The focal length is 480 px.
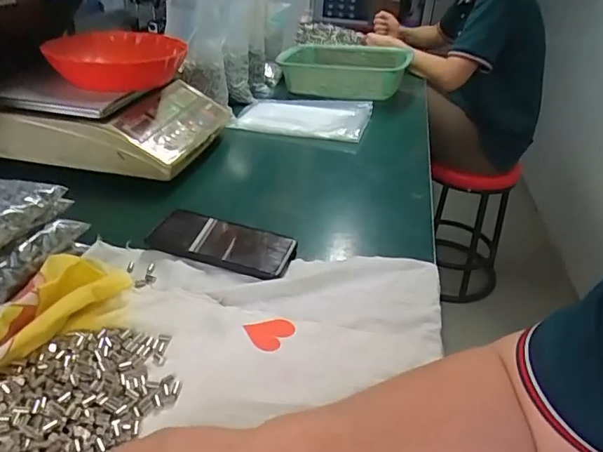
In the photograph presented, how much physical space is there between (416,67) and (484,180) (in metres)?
0.503

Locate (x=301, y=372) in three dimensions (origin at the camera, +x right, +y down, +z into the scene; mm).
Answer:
(0, 126, 413)

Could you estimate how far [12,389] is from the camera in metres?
0.361

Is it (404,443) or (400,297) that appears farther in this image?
(400,297)

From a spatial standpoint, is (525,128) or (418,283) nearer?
(418,283)

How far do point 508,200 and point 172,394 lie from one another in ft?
4.780

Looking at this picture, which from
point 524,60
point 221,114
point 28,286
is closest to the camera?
point 28,286

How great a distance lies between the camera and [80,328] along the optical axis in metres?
0.442

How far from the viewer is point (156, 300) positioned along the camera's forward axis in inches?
18.63

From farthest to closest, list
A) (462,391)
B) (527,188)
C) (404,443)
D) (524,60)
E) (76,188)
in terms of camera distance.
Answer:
(527,188) > (524,60) > (76,188) > (462,391) > (404,443)

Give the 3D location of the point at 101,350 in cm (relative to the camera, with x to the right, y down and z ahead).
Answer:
(-17.1, 10.7, 41.2)

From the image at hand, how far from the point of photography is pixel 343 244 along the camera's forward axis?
577 mm

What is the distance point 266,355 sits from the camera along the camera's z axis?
16.83 inches

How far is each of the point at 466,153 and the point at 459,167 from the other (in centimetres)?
4.7

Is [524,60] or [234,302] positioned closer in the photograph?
[234,302]

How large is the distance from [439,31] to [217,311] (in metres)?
1.252

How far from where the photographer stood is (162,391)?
1.270 ft

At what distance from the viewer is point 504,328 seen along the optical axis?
5.867ft

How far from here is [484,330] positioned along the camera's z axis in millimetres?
1774

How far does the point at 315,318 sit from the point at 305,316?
10 millimetres

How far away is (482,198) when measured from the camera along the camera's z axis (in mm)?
1549

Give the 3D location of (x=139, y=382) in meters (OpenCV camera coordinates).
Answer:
(-0.132, 0.128, 0.392)

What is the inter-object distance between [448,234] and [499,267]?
0.252 metres
